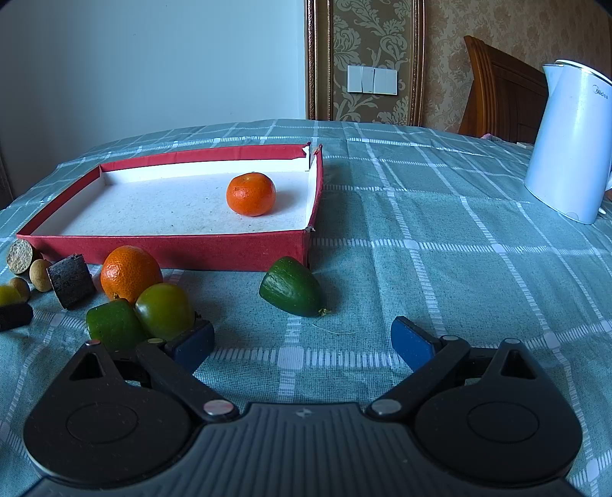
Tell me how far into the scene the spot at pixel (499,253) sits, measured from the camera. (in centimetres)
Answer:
21.1
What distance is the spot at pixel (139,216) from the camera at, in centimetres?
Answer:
26.2
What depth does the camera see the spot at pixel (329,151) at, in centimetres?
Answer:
41.2
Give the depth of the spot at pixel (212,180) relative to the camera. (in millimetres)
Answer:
319
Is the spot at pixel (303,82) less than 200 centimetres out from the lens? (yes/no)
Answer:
Yes.
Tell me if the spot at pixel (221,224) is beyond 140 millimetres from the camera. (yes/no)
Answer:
Yes.
